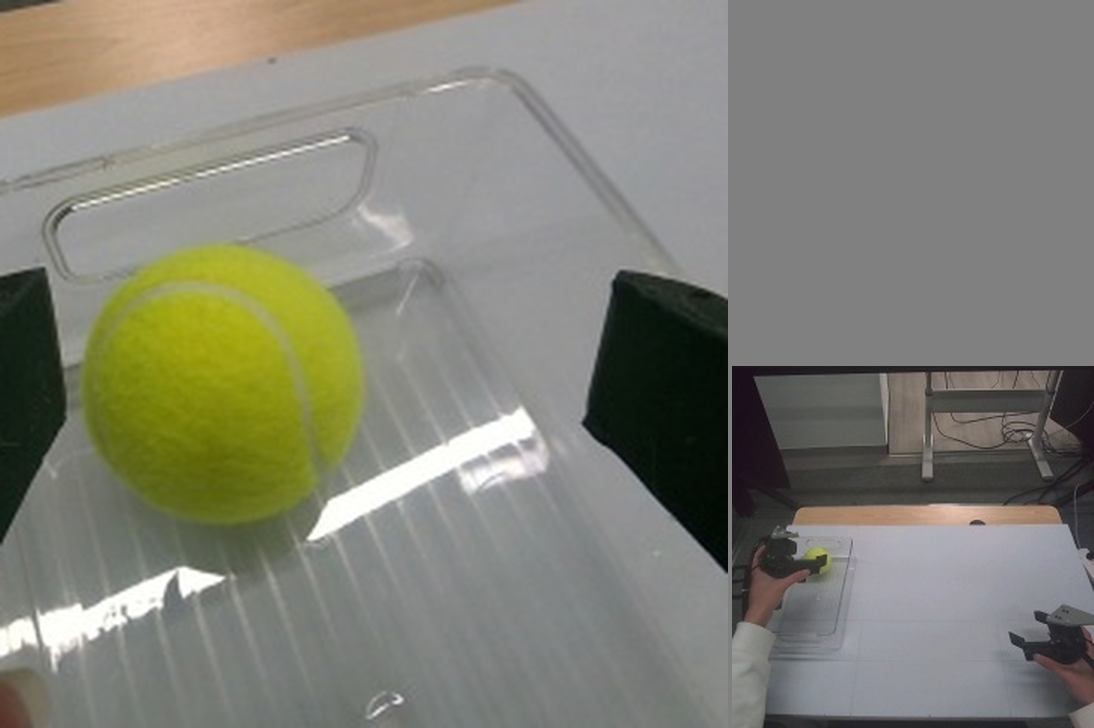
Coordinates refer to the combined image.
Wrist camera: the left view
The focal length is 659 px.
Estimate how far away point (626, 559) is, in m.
0.179
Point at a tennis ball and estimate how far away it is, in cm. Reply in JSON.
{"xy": [223, 383], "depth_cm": 14.0}
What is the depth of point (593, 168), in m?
0.149
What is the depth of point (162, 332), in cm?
14.1
